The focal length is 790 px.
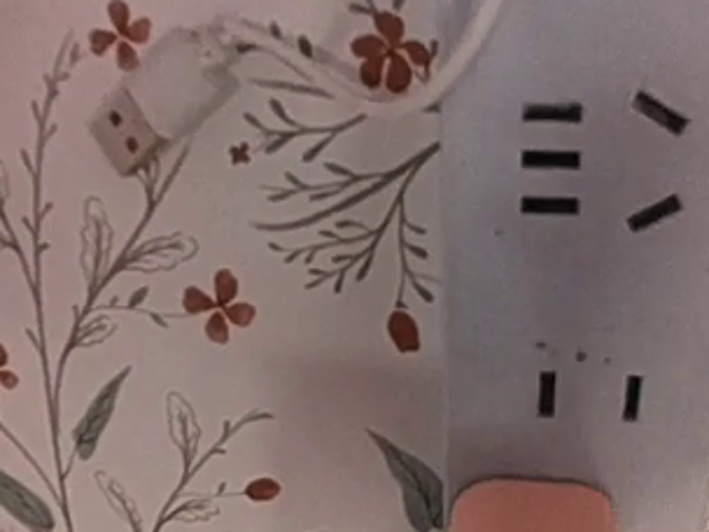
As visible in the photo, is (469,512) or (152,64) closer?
(469,512)

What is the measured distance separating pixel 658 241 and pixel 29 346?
0.132m

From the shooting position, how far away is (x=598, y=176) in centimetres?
10.2

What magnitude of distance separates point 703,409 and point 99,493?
0.442 ft

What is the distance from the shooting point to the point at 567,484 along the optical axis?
11.6cm

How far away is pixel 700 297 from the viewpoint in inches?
4.08

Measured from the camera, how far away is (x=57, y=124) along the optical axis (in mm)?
147

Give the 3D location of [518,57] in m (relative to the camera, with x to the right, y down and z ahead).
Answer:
(0.021, -0.027, 0.099)

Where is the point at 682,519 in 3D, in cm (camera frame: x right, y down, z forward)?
(5.2, 4.0, 11.5)

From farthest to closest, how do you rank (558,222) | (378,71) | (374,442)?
1. (374,442)
2. (378,71)
3. (558,222)

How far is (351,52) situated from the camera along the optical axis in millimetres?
131

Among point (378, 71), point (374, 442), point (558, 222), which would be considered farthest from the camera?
point (374, 442)

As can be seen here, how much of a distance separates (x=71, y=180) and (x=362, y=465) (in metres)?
0.081

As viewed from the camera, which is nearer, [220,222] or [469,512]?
[469,512]

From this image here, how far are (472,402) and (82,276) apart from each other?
0.086 meters

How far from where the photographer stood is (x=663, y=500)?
11.5cm

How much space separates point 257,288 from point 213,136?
0.097 ft

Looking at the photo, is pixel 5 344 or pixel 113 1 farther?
pixel 5 344

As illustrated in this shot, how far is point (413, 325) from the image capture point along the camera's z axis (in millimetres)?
145

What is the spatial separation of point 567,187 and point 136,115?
0.251 ft

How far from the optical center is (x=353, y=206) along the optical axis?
14.0 cm

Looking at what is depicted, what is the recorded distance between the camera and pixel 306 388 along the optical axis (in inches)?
6.06

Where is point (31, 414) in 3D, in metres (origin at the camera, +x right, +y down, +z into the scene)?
(-0.075, 0.033, 0.173)
